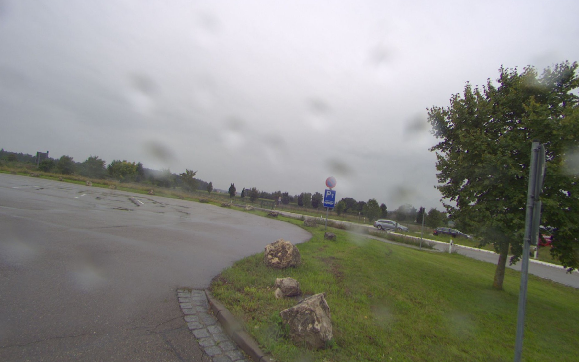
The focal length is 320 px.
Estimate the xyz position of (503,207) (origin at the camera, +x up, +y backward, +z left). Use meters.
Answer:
(-0.58, -7.23, -4.81)

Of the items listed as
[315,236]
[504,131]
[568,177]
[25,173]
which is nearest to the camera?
[568,177]

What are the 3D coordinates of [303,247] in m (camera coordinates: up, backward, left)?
(-1.97, -9.81, -0.44)

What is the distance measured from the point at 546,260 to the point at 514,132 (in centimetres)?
2130

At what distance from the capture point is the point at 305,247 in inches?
386

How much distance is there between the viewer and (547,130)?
275 inches

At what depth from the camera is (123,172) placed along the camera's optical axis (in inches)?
3044

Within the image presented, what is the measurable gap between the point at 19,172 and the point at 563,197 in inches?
2780

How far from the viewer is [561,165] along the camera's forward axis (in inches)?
248

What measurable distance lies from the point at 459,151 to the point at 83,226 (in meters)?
9.90

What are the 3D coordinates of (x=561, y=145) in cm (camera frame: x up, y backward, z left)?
(71, -679, -572)

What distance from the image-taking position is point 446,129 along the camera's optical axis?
8.43 meters

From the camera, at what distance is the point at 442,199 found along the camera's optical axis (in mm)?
8546

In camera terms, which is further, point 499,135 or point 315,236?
point 315,236

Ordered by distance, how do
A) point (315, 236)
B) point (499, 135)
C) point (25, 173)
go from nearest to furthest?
point (499, 135) < point (315, 236) < point (25, 173)

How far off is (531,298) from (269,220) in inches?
527

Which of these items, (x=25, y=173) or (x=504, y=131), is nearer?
(x=504, y=131)

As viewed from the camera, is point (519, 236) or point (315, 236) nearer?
point (519, 236)

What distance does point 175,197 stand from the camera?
4263 cm

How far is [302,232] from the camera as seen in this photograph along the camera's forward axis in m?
14.3

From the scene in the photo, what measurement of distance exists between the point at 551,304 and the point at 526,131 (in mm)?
4310

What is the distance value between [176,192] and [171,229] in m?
38.2

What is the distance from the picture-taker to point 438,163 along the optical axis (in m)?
9.30
